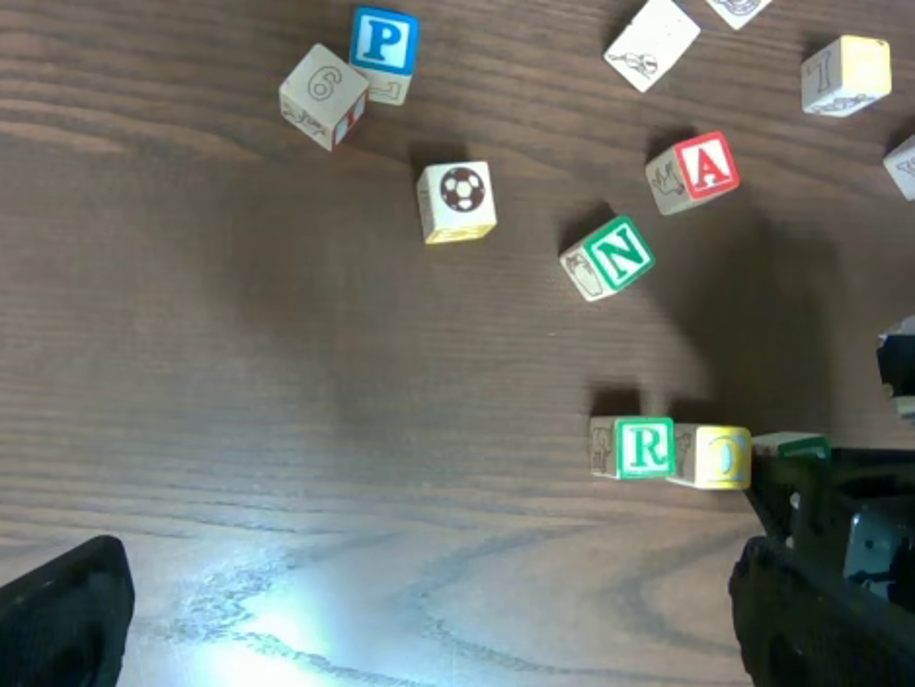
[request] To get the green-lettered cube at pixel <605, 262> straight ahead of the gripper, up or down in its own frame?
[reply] You'd move down.
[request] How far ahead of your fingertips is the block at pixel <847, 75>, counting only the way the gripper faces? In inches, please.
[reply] Around 11.6 inches to go.
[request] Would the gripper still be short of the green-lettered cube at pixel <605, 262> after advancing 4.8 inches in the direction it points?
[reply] yes
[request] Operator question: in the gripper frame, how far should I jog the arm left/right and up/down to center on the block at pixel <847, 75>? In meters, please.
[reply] Move the gripper 0.225 meters right and 0.058 meters up.
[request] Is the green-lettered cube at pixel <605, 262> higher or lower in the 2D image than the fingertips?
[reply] The green-lettered cube at pixel <605, 262> is higher in the 2D image.
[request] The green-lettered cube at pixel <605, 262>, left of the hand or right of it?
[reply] Right, that's it.
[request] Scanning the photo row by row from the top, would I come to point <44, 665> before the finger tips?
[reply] No.
